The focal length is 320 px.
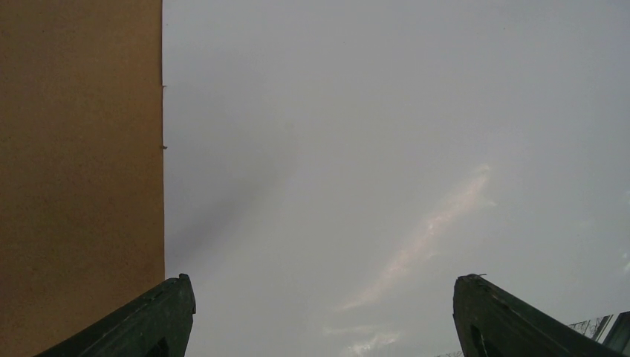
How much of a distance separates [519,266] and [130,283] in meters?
0.260

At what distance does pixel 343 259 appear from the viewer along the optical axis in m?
0.199

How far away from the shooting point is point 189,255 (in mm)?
174

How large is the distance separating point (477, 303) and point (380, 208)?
0.132 metres

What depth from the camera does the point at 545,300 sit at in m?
0.242

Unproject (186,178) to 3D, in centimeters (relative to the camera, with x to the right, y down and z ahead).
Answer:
(-7.2, 0.0, 17.8)

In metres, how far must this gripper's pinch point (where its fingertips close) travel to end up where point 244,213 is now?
0.101

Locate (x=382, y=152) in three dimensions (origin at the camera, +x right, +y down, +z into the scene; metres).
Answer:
(0.044, -0.017, 0.217)

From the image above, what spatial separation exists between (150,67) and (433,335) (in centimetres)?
24.2

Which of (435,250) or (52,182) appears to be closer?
(52,182)

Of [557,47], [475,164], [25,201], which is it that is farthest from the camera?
[557,47]

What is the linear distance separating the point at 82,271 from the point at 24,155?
0.211 feet

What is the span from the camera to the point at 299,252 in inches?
7.51

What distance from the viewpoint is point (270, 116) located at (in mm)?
197

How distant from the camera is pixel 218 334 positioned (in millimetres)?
174

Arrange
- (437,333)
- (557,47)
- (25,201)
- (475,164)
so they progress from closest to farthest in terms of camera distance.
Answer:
1. (25,201)
2. (437,333)
3. (475,164)
4. (557,47)

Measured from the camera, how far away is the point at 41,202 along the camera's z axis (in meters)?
0.158

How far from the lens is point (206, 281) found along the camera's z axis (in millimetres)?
175

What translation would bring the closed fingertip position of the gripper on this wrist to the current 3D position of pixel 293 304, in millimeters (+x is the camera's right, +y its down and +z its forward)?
(-15, 39, 91)

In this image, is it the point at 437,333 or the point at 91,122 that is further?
the point at 437,333

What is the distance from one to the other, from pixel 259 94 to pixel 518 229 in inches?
8.43

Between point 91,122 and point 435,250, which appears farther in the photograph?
point 435,250

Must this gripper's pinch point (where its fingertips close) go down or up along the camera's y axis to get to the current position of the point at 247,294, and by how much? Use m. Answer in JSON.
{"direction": "down", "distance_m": 0.031}

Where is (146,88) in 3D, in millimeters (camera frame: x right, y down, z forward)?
(-94, -50, 178)

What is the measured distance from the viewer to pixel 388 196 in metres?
0.215

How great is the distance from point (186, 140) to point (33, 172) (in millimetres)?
74

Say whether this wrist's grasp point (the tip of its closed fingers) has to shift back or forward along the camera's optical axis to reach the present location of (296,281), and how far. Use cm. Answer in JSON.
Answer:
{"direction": "forward", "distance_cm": 9.3}
